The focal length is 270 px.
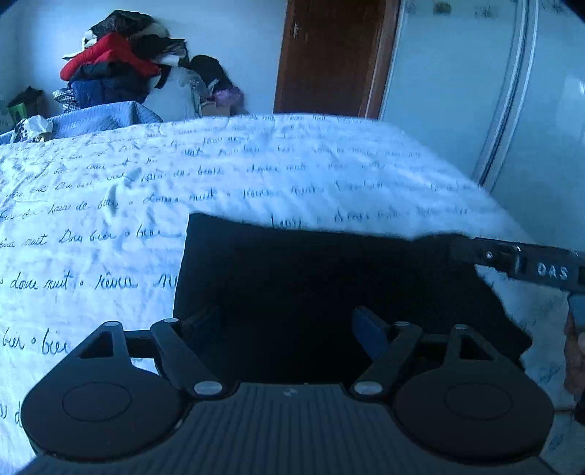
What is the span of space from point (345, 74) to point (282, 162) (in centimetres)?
229.2

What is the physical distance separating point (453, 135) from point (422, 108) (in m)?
0.242

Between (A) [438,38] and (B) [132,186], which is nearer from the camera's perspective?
(B) [132,186]

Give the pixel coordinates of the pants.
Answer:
[329,292]

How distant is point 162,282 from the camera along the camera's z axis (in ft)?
0.687

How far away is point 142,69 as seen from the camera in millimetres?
1300

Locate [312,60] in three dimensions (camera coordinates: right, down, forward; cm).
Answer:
(19.0, -163.4, 197.0)

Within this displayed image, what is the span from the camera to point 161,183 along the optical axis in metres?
0.328

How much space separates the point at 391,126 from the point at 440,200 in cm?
38.4

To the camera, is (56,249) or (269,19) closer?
(56,249)

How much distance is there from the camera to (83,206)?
27.5 cm

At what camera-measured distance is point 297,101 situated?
2.200 m

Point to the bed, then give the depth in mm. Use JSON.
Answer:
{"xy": [293, 164], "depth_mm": 401}

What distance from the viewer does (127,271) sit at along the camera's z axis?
21.2 cm

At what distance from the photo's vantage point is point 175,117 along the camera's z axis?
155.7 cm

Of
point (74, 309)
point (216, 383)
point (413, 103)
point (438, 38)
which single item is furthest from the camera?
point (413, 103)

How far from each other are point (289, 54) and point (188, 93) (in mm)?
964

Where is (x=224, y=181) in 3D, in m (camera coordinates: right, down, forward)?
(-0.086, -0.087, 0.345)

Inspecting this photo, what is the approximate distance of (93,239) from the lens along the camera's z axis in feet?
0.765
